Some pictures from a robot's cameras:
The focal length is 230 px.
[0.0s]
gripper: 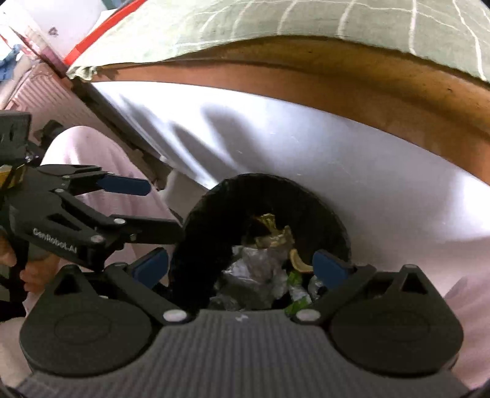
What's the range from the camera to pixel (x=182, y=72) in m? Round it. 0.22 meters
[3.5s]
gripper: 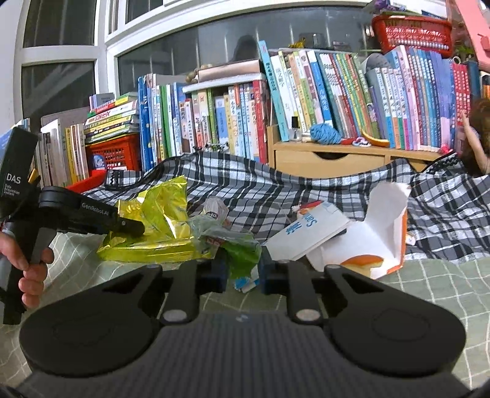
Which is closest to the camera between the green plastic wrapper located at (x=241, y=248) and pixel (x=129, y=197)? the green plastic wrapper located at (x=241, y=248)
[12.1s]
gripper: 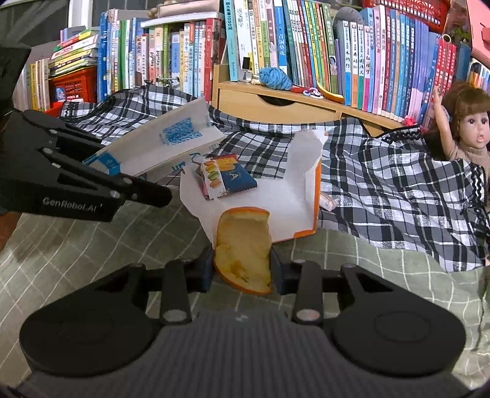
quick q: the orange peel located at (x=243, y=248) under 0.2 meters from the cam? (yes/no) yes
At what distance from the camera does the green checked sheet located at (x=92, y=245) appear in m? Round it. 0.18 meters
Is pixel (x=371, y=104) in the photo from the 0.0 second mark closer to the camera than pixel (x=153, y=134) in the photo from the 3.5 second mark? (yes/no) yes
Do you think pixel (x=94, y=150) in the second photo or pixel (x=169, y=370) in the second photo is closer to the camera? pixel (x=169, y=370) in the second photo
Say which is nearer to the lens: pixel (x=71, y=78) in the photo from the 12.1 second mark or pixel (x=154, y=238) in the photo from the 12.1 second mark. pixel (x=154, y=238) in the photo from the 12.1 second mark
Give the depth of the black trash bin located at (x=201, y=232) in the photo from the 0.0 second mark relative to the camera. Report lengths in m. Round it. 0.40 meters
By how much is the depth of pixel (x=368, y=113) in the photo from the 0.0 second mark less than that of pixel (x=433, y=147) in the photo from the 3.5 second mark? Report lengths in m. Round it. 0.24 meters
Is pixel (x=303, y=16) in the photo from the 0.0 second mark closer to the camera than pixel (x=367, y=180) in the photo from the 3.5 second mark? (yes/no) yes
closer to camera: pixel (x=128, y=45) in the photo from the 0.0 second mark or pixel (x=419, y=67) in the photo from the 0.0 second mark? pixel (x=419, y=67) in the photo from the 0.0 second mark
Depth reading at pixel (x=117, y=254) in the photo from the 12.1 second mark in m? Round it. 0.17 meters
